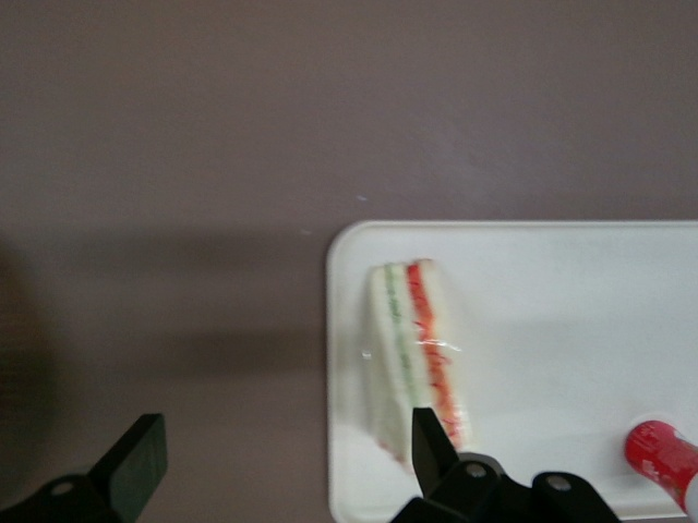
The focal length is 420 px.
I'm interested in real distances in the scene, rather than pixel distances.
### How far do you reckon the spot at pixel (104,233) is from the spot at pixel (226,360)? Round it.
Roughly 13 centimeters in a straight line.

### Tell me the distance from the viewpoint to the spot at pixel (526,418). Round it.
The spot at pixel (526,418) sits about 36 centimeters away.

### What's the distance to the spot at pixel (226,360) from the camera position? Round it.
It's 34 centimeters away.

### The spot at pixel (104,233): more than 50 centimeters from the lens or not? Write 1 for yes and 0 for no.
0

